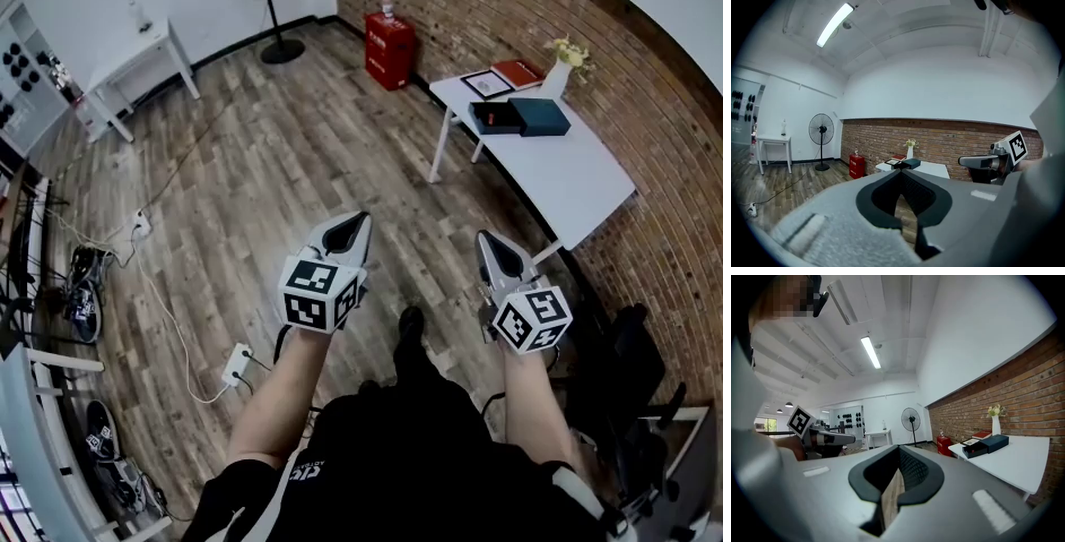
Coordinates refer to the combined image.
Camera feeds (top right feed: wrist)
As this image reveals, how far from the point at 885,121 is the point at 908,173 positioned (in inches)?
61.00

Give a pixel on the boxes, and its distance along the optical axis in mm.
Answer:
(908, 163), 866 mm

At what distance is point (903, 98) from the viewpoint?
50.93 inches

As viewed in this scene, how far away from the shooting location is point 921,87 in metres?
1.169

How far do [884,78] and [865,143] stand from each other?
60.50 inches

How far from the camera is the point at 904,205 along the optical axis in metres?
1.047

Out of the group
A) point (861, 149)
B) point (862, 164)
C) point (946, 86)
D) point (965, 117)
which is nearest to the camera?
point (965, 117)

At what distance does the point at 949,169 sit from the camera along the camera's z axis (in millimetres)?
1023

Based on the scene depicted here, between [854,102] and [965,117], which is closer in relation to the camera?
[965,117]

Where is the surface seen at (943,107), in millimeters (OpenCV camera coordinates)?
(626, -344, 1015)

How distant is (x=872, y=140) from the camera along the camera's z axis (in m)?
1.710

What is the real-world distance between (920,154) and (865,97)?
1744 millimetres

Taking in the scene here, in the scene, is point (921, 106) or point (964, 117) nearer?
point (964, 117)

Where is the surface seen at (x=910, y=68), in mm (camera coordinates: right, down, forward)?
(224, -1237, 1275)

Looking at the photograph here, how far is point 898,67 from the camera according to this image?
139.6 centimetres

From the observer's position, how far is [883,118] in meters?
1.474

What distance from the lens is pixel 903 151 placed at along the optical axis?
137.4 centimetres

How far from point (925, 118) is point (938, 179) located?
1.152m
